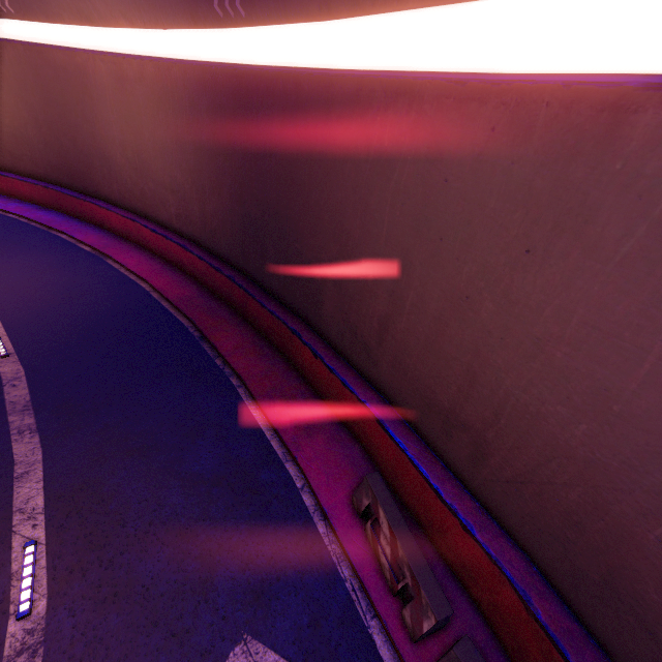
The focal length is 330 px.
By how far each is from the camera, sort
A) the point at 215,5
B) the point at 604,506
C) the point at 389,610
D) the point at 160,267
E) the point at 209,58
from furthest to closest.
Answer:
the point at 160,267 > the point at 209,58 > the point at 215,5 > the point at 389,610 > the point at 604,506

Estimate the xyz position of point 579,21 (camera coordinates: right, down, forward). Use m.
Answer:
(2.91, -3.63, 3.88)

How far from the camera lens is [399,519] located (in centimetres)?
611

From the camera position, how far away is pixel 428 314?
6406 mm

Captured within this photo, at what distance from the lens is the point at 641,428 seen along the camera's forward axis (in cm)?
386

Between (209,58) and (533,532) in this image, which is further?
(209,58)

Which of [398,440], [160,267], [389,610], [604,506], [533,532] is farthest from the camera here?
[160,267]

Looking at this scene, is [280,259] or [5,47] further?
[5,47]

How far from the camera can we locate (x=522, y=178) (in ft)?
14.7

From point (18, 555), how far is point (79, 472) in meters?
1.60

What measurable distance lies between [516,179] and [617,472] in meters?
4.01

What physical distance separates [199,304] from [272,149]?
21.3 ft

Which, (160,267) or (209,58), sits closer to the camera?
(209,58)

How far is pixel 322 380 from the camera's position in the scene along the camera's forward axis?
30.5 feet

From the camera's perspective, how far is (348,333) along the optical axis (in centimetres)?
876

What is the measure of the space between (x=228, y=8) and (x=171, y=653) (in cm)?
1334

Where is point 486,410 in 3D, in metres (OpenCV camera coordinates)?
(2.66, 1.35, 5.66)

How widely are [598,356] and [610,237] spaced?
1.42 meters

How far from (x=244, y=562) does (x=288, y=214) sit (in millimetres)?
8397

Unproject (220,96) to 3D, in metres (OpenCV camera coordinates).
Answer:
(-3.41, -7.26, 10.26)

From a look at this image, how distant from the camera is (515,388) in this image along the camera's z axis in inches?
202

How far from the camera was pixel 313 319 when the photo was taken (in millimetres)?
10008

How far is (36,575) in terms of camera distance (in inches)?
218
